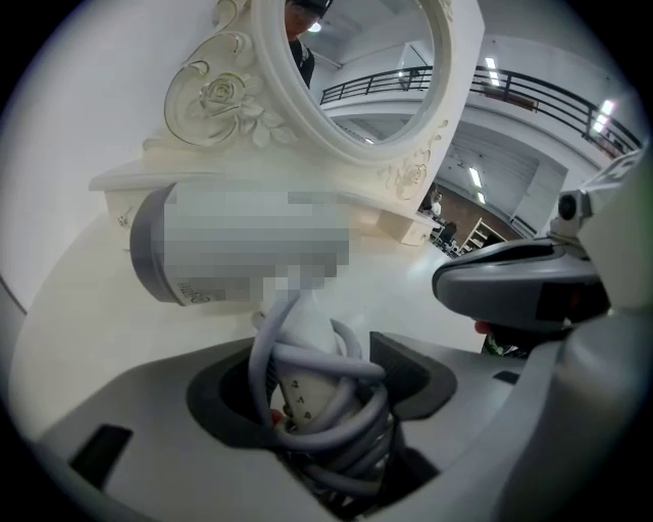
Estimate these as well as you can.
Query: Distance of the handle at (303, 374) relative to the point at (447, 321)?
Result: approx 10.5 inches
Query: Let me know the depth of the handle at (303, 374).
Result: 2.3 inches.
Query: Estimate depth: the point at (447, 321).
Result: Roughly 8.2 inches.
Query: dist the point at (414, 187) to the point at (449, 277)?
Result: 19.3 inches or so.
